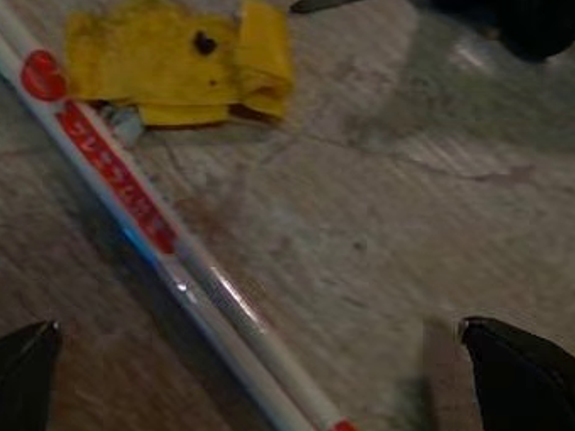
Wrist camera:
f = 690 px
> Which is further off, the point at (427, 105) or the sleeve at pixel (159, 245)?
Of the two, the point at (427, 105) and the sleeve at pixel (159, 245), the farther is the point at (427, 105).
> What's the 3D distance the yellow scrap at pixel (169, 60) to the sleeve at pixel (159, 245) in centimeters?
Going straight from the yellow scrap at pixel (169, 60) to the sleeve at pixel (159, 245) covers 3.5 centimetres.
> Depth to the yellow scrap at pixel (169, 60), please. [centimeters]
The camera sees the yellow scrap at pixel (169, 60) at a depth of 12.4 centimetres.
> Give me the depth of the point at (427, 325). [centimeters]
The depth of the point at (427, 325) is 12.2 centimetres.
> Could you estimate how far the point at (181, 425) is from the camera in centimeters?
The estimated depth of the point at (181, 425) from the camera is 10.7 centimetres.
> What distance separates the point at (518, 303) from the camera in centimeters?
The point at (518, 303) appears at a camera distance of 12.6 centimetres.
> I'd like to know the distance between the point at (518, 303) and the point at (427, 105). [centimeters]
Going straight from the point at (518, 303) to the point at (427, 105) covers 4.2 centimetres.
